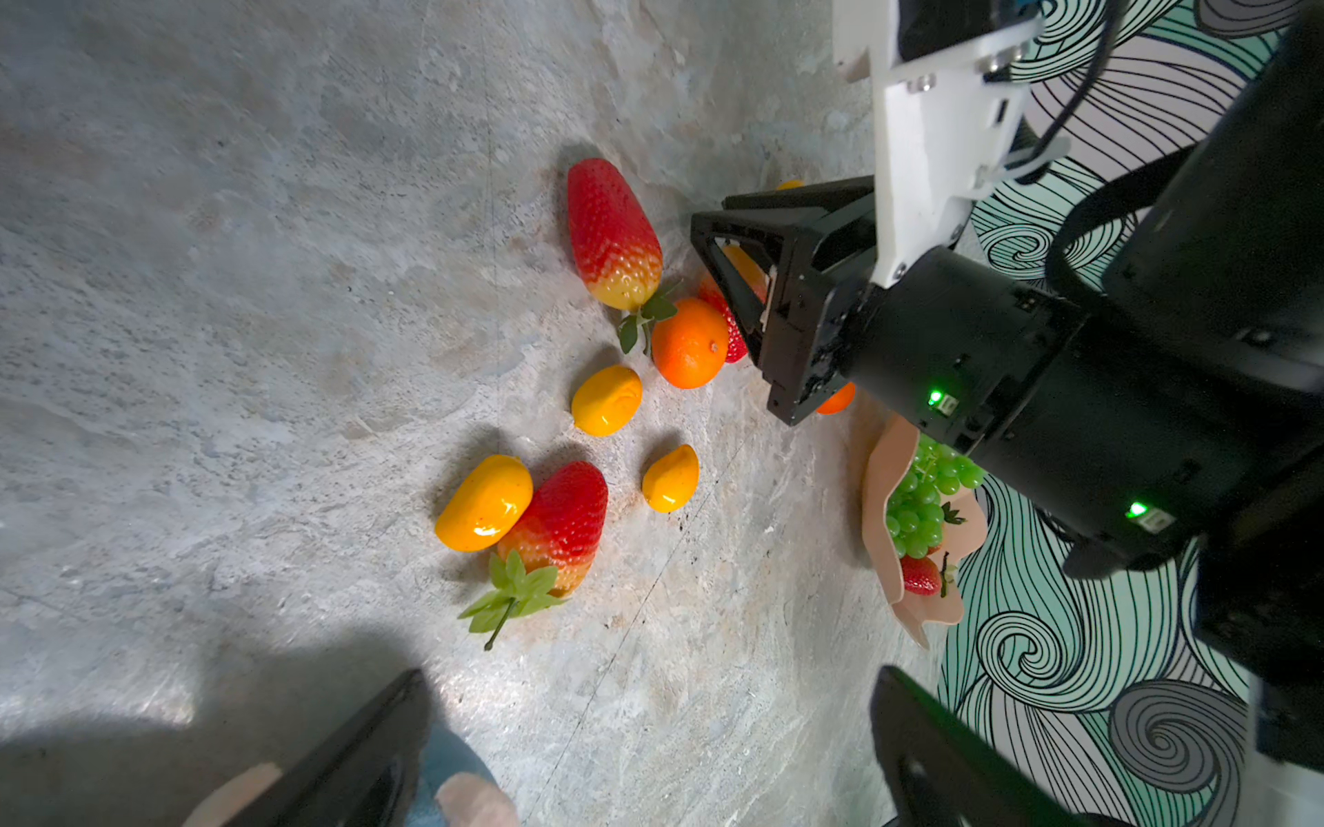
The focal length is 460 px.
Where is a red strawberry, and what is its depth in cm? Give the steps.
Location: (614, 239)
Edge pixels: (573, 248), (649, 223)
Size in pixels = √((649 − 573)² + (248 − 223)²) = 80 px
Actual size ≈ 3.5 cm
Depth = focal length × actual size ÷ size in pixels = 460 × 3.5 ÷ 80 = 20.1 cm
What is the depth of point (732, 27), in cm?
26.7
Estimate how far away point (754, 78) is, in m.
0.284
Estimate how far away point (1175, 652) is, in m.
0.576
